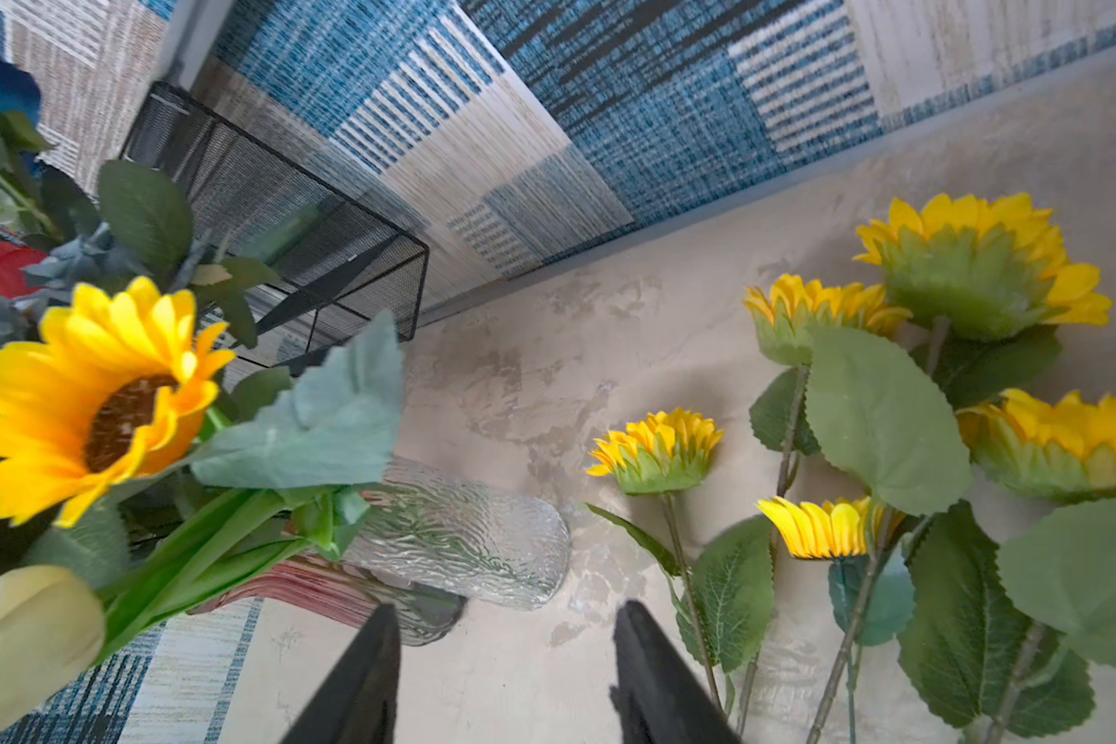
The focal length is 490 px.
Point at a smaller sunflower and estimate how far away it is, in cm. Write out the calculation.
Location: (654, 458)
Endpoints: (648, 415), (663, 492)
Apparent size = sqrt((663 - 648)^2 + (492 - 415)^2) = 78 px
Real size ≈ 5.0 cm
Distance = focal length * real size / apparent size = 490 * 5.0 / 78 = 31.4 cm
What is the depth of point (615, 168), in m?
0.467
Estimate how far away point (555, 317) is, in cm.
53.5
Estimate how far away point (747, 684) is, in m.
0.281
